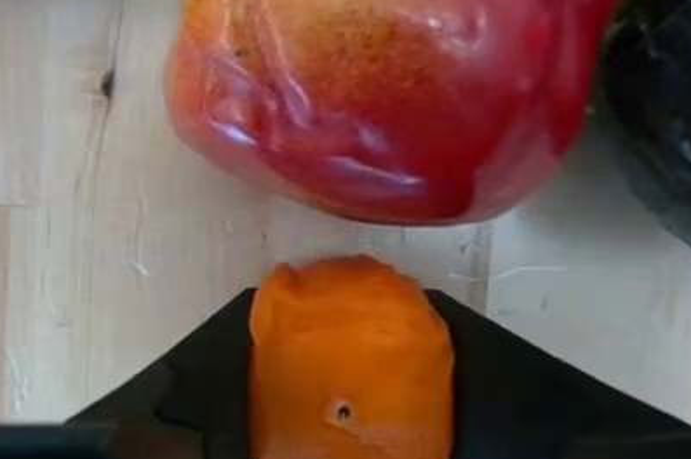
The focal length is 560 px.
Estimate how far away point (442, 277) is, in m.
0.111
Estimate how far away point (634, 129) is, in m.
0.084
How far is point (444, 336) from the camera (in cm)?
8.5
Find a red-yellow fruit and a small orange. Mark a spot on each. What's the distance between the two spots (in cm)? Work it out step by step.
Red-yellow fruit: at (402, 49), depth: about 5.9 cm
Small orange: at (352, 388), depth: about 7.9 cm
Difference in the image plane: about 4.2 cm
Depth difference = 7.9 - 5.9 = 2.0 cm
Straight-line distance = sqrt(difference in the image plane^2 + depth difference^2) = sqrt(4.2^2 + 2.0^2) = 4.7 cm
